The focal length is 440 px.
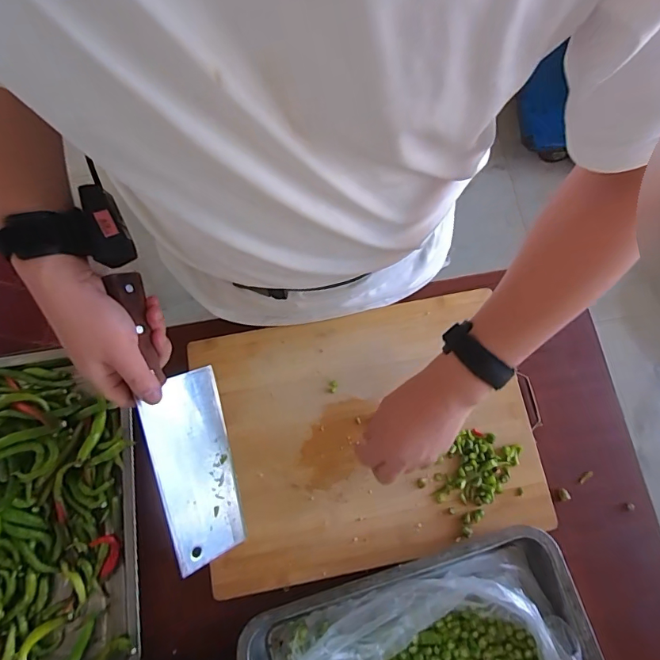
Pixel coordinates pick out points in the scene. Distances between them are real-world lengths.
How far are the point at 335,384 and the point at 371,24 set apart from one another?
1.365ft

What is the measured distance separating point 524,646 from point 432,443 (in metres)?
0.279

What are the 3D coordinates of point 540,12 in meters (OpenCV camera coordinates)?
(0.087, -0.131, 0.179)

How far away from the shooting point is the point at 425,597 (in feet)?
1.503

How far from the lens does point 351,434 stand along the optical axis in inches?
20.99

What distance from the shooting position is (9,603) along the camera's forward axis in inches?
19.80

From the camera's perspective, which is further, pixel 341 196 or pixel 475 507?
pixel 475 507

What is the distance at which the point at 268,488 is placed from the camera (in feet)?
1.715

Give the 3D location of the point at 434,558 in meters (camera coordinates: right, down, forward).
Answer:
(0.113, 0.245, 0.471)

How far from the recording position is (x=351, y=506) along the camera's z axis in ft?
1.686

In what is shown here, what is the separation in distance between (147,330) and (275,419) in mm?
194

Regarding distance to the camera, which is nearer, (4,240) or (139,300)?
(4,240)

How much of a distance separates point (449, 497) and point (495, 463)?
66 mm

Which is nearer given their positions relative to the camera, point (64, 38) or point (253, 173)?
point (64, 38)

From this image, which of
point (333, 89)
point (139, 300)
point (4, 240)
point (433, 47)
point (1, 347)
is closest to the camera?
point (433, 47)

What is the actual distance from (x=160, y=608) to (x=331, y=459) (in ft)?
0.807

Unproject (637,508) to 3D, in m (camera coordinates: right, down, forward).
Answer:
(0.371, 0.215, 0.519)

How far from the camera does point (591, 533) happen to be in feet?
1.744

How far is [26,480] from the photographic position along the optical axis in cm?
51.0

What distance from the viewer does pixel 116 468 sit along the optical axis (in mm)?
540

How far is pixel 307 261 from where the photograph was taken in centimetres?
35.7

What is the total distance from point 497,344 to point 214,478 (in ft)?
1.030

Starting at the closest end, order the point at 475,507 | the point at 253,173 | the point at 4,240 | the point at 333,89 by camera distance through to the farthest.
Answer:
the point at 333,89 → the point at 253,173 → the point at 4,240 → the point at 475,507
